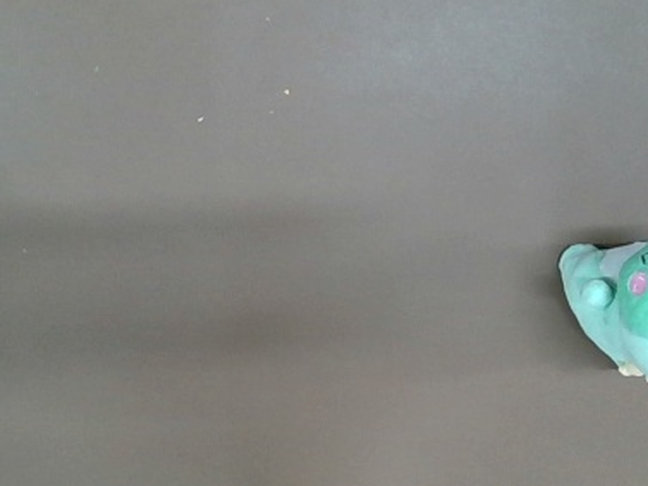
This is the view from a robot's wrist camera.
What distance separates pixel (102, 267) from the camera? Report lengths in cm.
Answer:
63.2 cm
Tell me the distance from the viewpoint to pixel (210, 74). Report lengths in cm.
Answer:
59.4 cm
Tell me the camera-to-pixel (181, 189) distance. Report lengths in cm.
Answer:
61.5 cm
